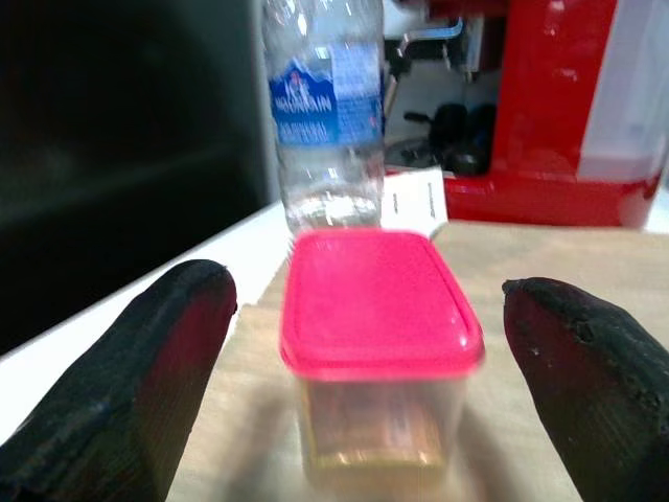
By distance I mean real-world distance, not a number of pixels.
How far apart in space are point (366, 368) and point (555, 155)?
28.4 cm

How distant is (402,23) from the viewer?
0.413 m

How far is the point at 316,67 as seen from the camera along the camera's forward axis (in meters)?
0.192

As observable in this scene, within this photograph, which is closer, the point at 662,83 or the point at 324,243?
the point at 324,243

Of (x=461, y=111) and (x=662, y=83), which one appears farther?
(x=461, y=111)

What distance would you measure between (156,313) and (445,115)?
0.511m

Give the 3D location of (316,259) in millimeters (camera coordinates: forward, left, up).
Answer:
(166, 7, -5)

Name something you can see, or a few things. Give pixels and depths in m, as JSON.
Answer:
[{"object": "tub", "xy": [376, 346], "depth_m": 0.116}]

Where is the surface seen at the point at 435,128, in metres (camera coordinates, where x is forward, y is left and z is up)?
(0.524, -0.127, 0.147)

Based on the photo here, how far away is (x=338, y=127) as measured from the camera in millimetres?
204

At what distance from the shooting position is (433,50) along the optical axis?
0.390 metres

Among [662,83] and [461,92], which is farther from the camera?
[461,92]

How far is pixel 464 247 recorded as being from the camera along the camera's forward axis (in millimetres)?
312

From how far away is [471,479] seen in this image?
0.467ft

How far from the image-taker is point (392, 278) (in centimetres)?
14.9

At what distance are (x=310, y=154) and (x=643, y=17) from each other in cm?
24.4

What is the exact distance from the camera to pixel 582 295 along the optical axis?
8.2cm

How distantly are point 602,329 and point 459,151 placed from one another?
12.76 inches
